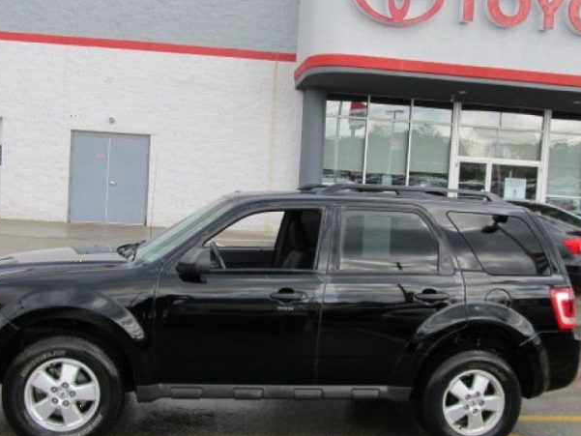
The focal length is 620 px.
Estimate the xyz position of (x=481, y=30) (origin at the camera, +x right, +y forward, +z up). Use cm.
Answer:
(453, 1494, 444)

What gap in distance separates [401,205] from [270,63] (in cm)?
1313

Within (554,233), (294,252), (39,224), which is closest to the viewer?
(294,252)

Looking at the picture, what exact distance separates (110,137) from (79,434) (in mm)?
13702

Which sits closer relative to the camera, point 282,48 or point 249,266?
point 249,266

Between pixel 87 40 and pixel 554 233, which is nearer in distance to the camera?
pixel 554 233

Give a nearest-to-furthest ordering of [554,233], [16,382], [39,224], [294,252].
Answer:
1. [16,382]
2. [294,252]
3. [554,233]
4. [39,224]

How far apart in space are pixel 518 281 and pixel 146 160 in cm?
1365

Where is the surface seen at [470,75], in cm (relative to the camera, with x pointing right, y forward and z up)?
(420, 1475, 333)

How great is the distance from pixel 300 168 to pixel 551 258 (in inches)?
491

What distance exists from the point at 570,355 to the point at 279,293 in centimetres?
208

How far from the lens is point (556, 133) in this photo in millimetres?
18512

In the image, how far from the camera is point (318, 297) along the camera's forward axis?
13.6 ft

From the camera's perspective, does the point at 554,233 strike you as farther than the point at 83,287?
Yes

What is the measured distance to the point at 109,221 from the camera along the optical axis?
16.8m

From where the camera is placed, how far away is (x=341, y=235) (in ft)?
14.2

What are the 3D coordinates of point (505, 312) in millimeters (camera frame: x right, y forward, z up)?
(1448, 4287, -640)

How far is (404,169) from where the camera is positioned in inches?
694

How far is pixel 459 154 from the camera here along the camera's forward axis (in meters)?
17.9

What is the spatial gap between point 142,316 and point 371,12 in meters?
12.1

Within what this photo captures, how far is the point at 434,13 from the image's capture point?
1470cm

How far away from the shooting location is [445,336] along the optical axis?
4220 millimetres

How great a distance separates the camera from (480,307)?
168 inches
